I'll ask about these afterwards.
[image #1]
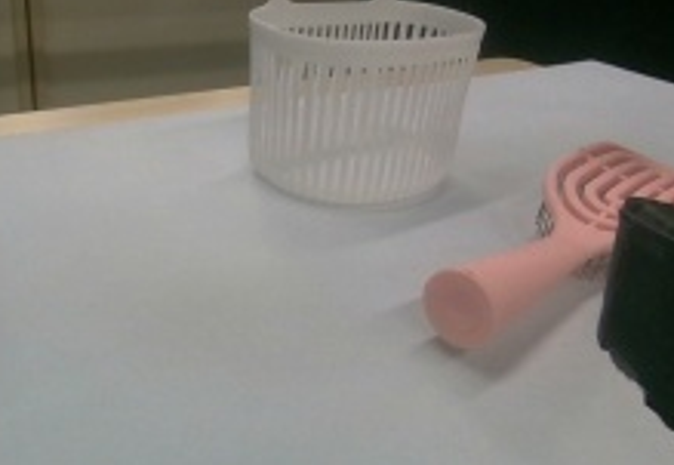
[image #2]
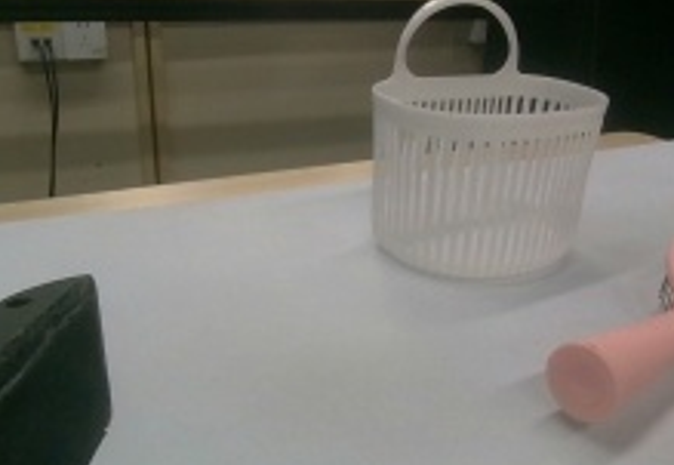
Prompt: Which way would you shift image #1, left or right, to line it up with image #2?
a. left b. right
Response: b. right

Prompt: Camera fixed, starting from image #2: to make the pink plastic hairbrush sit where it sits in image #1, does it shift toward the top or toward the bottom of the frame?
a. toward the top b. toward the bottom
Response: a. toward the top

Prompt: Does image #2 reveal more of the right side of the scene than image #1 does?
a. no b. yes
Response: a. no

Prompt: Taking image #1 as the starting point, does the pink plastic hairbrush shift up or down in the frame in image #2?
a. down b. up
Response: a. down

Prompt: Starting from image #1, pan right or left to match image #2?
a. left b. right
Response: a. left

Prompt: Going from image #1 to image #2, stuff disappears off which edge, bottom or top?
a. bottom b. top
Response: a. bottom

